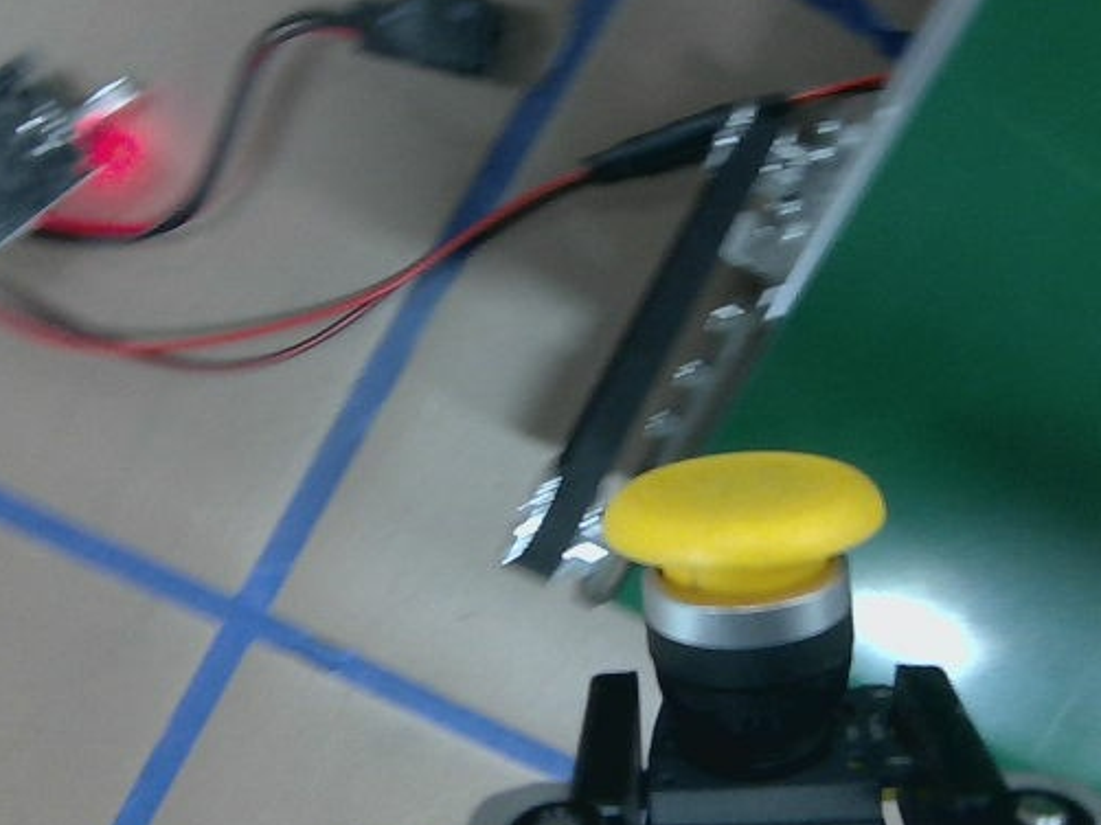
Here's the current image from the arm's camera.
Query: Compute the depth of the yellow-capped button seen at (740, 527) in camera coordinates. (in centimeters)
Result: 14.1
